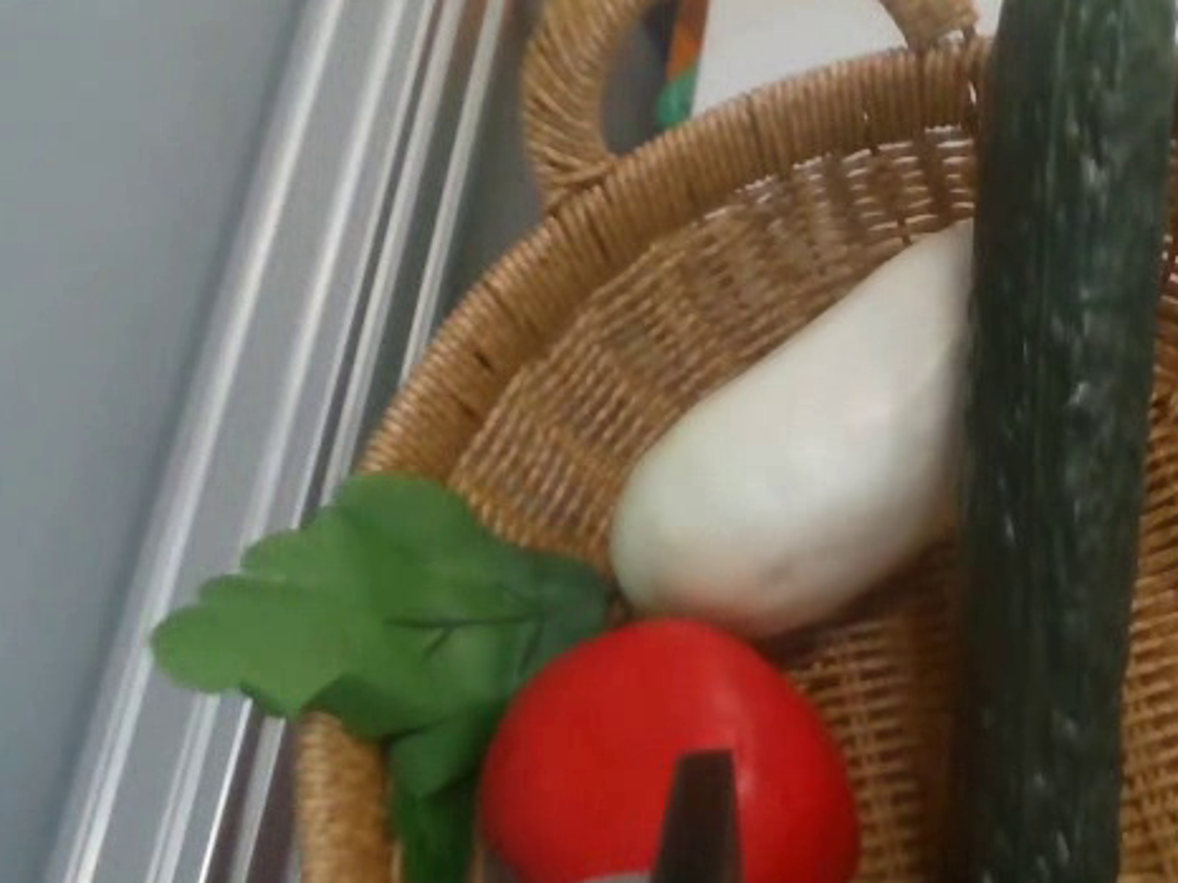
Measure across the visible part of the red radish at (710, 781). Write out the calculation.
Real span ≈ 7.8 cm
Edge pixels: (489, 751), (855, 802)
Apparent span = √((855 − 489)² + (802 − 751)²) = 370 px
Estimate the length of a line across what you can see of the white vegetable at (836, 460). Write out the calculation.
Real span ≈ 5.6 cm
Edge pixels: (761, 359), (909, 557)
Apparent span = √((909 − 761)² + (557 − 359)²) = 247 px
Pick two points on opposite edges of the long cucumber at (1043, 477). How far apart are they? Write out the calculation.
Real span ≈ 3.5 cm
Edge pixels: (967, 472), (1144, 484)
Apparent span = √((1144 − 967)² + (484 − 472)²) = 177 px
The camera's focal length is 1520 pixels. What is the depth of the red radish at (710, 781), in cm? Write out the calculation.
Distance from the camera = focal length × real span / apparent span = 1520 × 7.8 / 370 = 32.0 cm
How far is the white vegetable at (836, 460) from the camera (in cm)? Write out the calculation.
Distance from the camera = focal length × real span / apparent span = 1520 × 5.6 / 247 = 34.5 cm
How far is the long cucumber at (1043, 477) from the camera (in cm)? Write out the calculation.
Distance from the camera = focal length × real span / apparent span = 1520 × 3.5 / 177 = 30.1 cm
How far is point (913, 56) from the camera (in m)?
0.350
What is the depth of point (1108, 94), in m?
0.293
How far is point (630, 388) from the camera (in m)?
0.394
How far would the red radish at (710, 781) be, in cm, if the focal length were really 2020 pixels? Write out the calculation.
Distance from the camera = focal length × real span / apparent span = 2020 × 7.8 / 370 = 42.6 cm
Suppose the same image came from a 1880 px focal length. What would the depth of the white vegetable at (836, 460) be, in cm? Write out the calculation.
Distance from the camera = focal length × real span / apparent span = 1880 × 5.6 / 247 = 42.6 cm
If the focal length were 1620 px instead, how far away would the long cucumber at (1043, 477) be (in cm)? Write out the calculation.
Distance from the camera = focal length × real span / apparent span = 1620 × 3.5 / 177 = 32.0 cm
